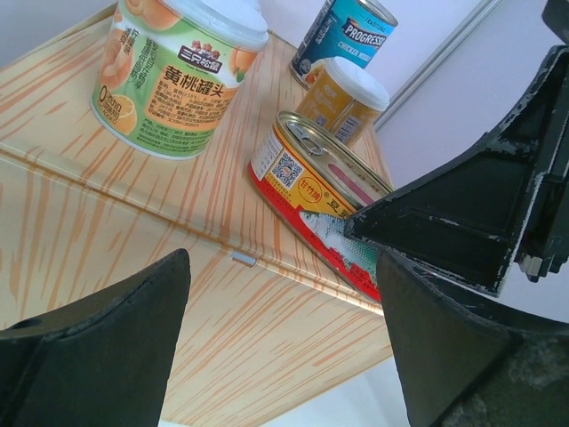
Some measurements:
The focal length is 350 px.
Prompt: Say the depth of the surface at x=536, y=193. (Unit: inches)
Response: ~5.5 in.

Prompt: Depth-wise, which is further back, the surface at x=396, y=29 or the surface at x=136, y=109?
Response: The surface at x=396, y=29.

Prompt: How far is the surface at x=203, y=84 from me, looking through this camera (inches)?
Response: ~7.1 in.

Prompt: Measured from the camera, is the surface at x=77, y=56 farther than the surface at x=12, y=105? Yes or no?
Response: Yes.

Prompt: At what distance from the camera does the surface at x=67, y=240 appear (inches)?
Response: ~7.3 in.

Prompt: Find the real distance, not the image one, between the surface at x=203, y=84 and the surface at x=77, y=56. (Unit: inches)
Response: ~4.1 in.

